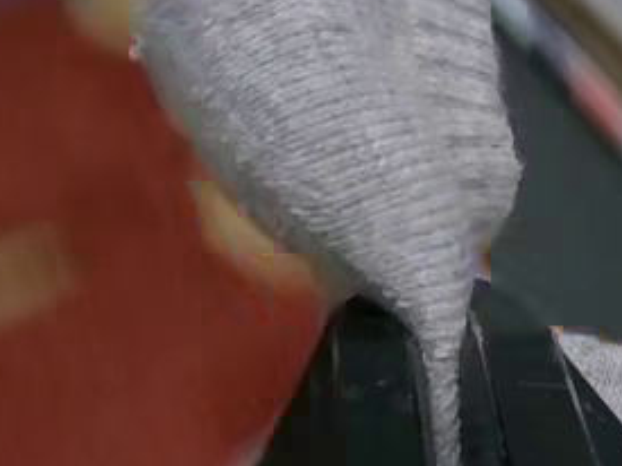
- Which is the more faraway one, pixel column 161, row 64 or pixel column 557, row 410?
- Pixel column 161, row 64.
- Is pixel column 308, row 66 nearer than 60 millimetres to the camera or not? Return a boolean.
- False
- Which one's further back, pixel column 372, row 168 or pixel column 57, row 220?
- Pixel column 57, row 220.
